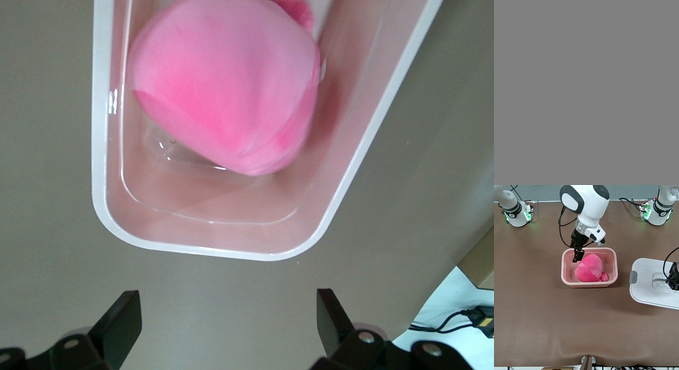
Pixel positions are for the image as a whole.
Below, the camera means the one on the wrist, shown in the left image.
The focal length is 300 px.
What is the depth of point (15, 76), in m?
0.33
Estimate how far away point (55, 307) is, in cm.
53.2
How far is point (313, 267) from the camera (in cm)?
56.8
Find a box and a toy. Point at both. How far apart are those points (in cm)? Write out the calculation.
Box: pixel (216, 250), depth ~ 31.4 cm
Toy: pixel (224, 84), depth ~ 25.4 cm
Difference across the image ~ 15.5 cm
Depth difference = 31.4 - 25.4 = 6.0 cm
Total distance = sqrt(difference across the image**2 + depth difference**2) = sqrt(15.5**2 + 6.0**2) = 16.6 cm
